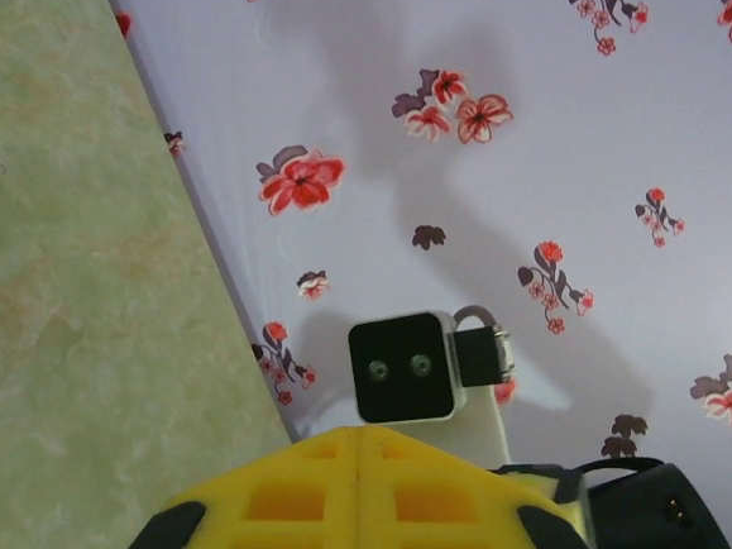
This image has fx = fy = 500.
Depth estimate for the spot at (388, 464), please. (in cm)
7.6 cm
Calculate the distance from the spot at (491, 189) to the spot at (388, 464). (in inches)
23.2 in
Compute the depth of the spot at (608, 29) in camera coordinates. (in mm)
586 mm
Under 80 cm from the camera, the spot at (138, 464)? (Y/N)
Y
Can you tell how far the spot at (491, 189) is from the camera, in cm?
62.8 cm
